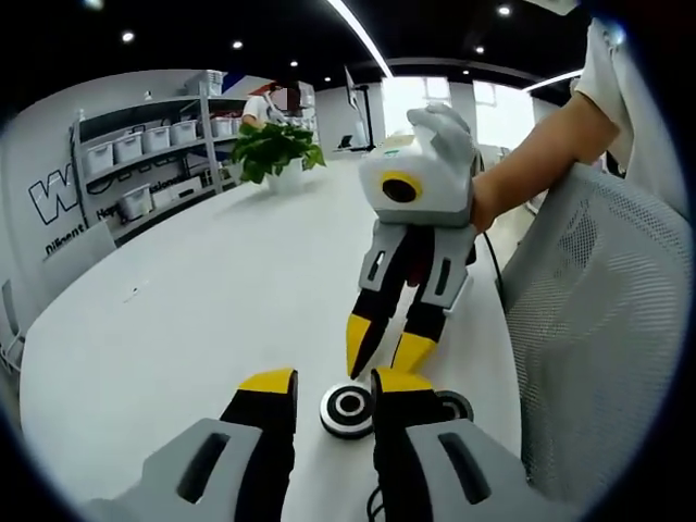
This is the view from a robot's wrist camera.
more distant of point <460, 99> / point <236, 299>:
point <460, 99>
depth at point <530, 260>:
8.3 inches
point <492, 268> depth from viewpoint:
11.2 inches
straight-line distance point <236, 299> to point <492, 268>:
14.1 inches
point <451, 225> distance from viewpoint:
6.1 inches
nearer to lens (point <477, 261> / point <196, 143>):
point <477, 261>
